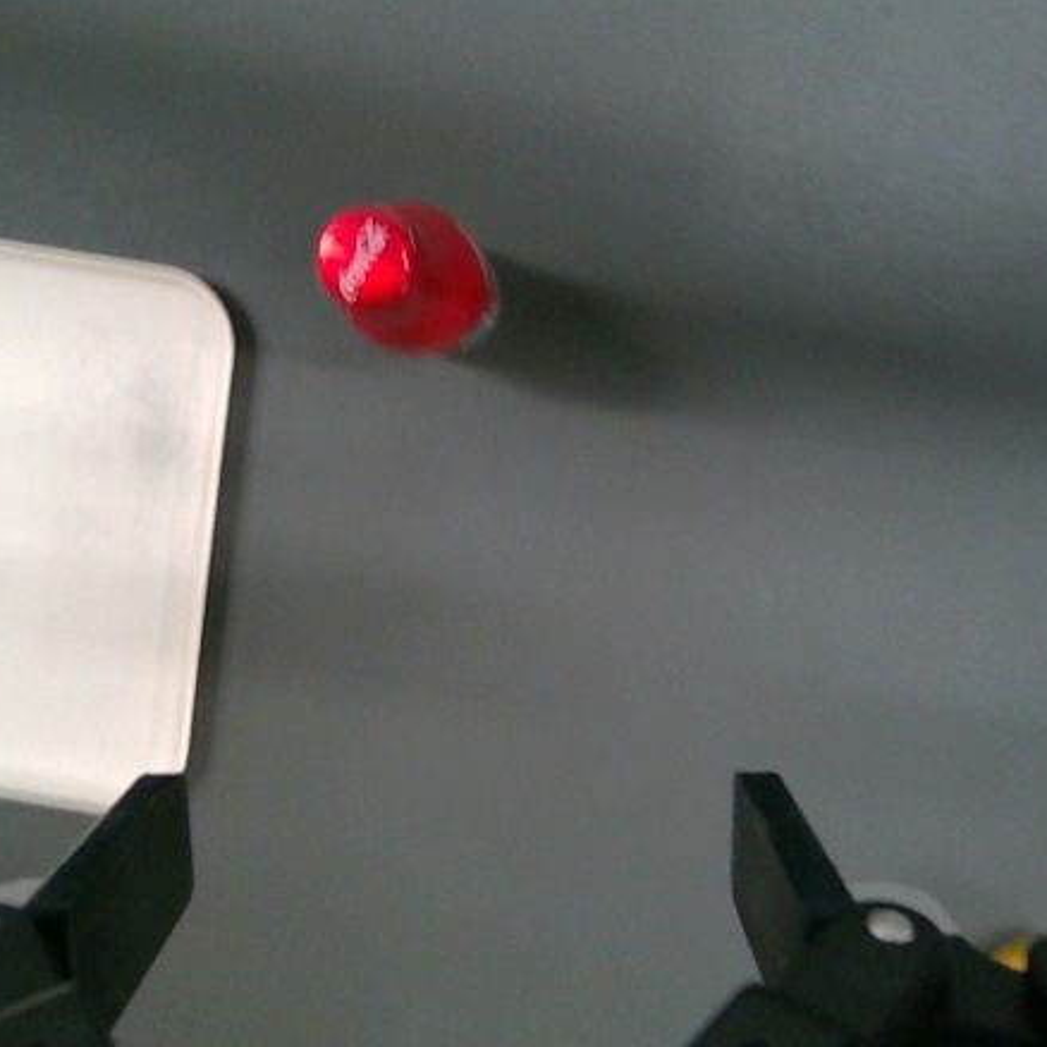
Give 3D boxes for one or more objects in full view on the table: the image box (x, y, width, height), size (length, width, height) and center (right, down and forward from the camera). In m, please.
red coca-cola bottle: [318, 203, 182, 151], [0.042, 0.039, 0.165], [-0.031, -0.080, 0.321] m

